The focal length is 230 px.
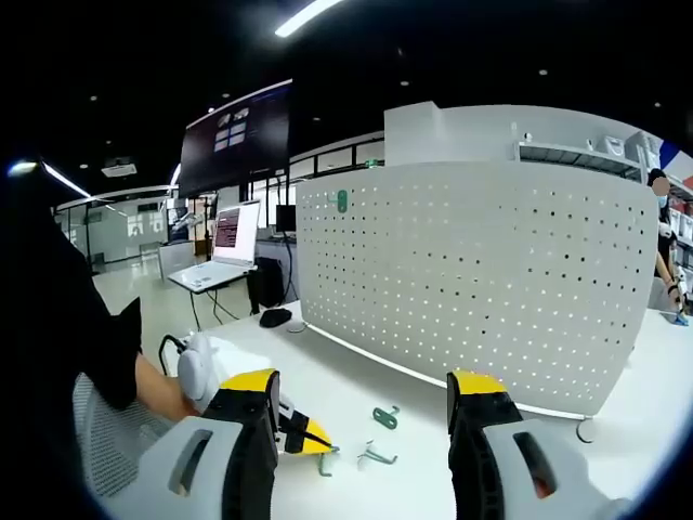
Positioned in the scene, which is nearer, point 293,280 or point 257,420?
point 257,420

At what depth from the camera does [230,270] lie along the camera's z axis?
73.4cm

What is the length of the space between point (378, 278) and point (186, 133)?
3.458 ft

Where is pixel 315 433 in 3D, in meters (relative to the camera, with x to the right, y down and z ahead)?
(-0.052, 0.196, 0.212)

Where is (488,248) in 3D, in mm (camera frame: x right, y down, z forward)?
(174, -24, 276)

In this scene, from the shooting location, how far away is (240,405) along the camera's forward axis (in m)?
0.068

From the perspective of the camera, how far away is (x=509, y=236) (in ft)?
0.832

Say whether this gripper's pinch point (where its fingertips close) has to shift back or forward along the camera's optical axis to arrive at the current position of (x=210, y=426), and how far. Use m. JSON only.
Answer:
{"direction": "back", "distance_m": 0.077}

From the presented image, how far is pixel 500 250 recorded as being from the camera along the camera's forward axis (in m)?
0.265

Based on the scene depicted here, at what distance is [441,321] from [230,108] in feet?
3.148

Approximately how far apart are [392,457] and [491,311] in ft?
0.797

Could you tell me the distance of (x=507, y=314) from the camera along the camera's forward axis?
0.269 metres

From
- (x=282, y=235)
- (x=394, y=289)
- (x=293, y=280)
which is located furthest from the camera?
(x=282, y=235)

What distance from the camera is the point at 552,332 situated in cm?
22.4

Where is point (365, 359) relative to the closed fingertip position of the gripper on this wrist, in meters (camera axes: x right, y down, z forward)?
(0.000, 0.139, 0.324)

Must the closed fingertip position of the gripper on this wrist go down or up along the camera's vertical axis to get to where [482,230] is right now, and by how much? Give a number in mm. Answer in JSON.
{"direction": "up", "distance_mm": 104}

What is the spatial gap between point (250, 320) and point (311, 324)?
18.9 cm

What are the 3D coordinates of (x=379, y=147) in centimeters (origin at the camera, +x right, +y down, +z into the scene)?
(34.0, -207.7, 363.8)

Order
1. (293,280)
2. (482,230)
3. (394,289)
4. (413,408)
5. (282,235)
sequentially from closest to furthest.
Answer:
(482,230)
(413,408)
(394,289)
(293,280)
(282,235)

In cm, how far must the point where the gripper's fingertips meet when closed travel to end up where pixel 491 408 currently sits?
7.7

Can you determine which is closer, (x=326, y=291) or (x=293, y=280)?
(x=326, y=291)

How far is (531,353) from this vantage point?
247mm

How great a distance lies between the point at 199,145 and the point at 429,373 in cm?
108.3

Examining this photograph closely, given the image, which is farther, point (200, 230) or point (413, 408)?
point (200, 230)

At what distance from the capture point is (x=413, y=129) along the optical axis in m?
2.626

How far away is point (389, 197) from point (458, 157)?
104.67 inches

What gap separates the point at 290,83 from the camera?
1.809ft
